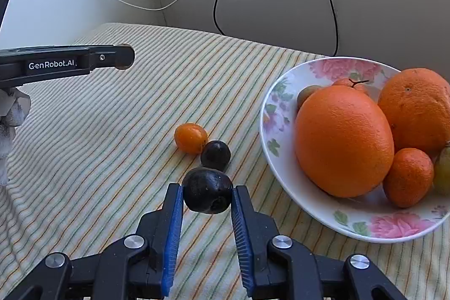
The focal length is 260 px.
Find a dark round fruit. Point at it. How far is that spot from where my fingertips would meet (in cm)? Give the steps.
Where the fingertips would meet: at (205, 198), depth ≈ 12.9 cm
Dark round fruit: at (208, 188), depth ≈ 11.7 cm
Ahead = object depth - fingertip depth = 11.7 - 12.9 = -1.2 cm
Right of the fingertips ≈ 0.1 cm
Down from the fingertips ≈ -0.8 cm
Distance = sqrt(ahead^2 + right^2 + down^2) = sqrt((-1.2)^2 + 0.1^2 + (-0.8)^2) = 1.4 cm
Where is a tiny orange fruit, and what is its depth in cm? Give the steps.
Pixel: (189, 135)
Opposite edges: (183, 151), (196, 124)
Span in the image = sqrt((196 - 183)^2 + (151 - 124)^2) = 30 px
Real span ≈ 2.4 cm
Distance from the camera = focal length * real span / span in the image = 260 * 2.4 / 30 = 20.8 cm
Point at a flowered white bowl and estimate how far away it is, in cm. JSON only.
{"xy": [370, 217], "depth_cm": 12.8}
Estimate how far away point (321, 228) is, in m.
0.15
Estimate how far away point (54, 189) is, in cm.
20.4
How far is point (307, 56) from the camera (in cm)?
27.9
